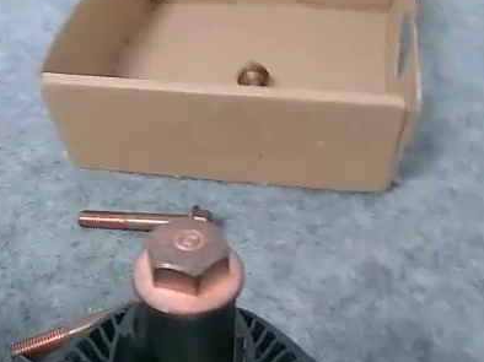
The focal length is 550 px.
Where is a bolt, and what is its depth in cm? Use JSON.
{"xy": [111, 220], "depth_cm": 30.4}
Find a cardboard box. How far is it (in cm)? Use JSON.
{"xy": [312, 1], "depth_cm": 41.4}
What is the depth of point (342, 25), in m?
0.405
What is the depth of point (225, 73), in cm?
38.1
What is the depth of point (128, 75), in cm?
38.5
